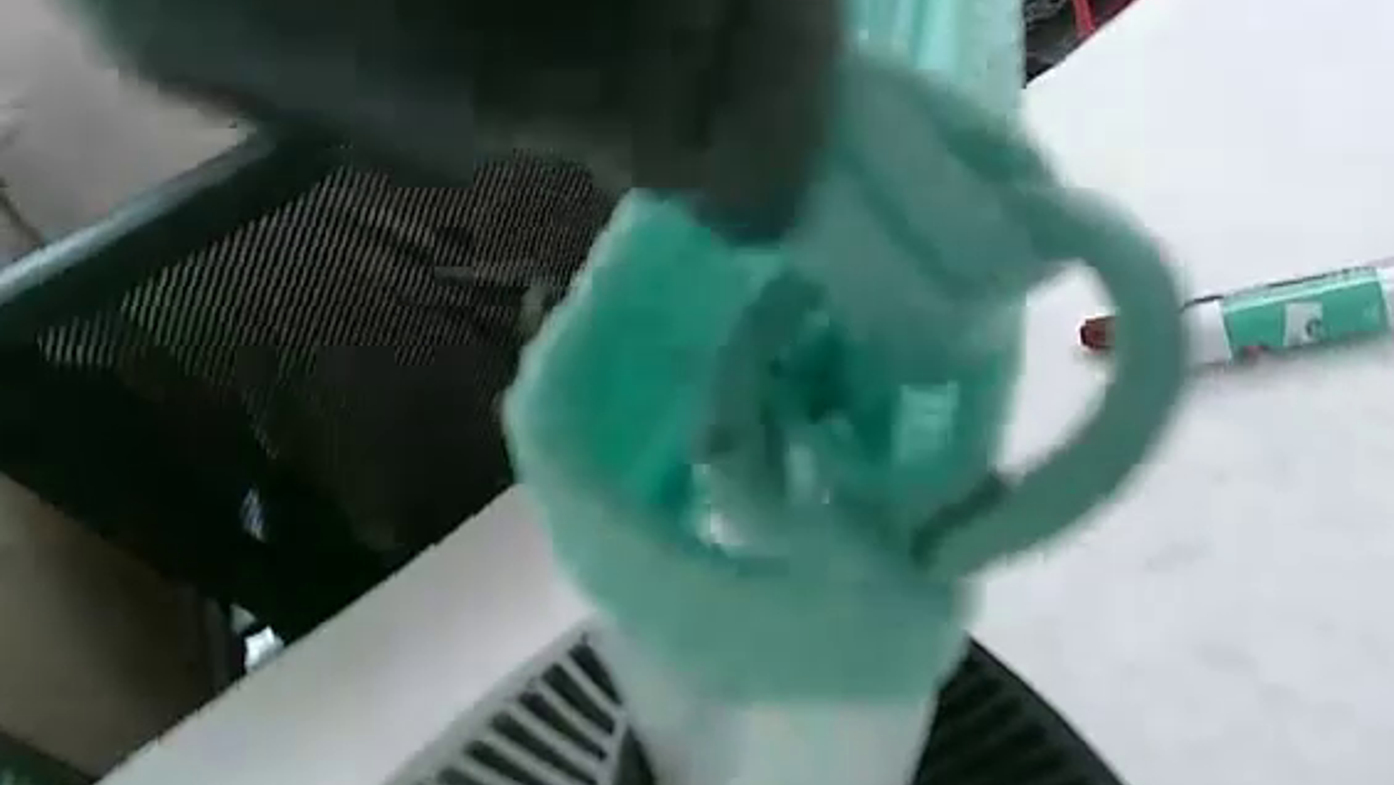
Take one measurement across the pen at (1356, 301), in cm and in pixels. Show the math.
True size: about 2.0 cm
Edge pixels: (1350, 269), (1363, 337)
Apparent size = sqrt((1363 - 1350)^2 + (337 - 269)^2) = 69 px
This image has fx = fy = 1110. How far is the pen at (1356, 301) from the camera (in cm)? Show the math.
Distance from the camera = focal length * true size / apparent size = 1110 * 2.0 / 69 = 32.2 cm
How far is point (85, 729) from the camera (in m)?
1.043
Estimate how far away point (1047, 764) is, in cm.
9.7
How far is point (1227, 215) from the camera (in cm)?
39.2
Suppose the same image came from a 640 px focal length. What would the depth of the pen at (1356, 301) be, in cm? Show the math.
Distance from the camera = focal length * true size / apparent size = 640 * 2.0 / 69 = 18.6 cm
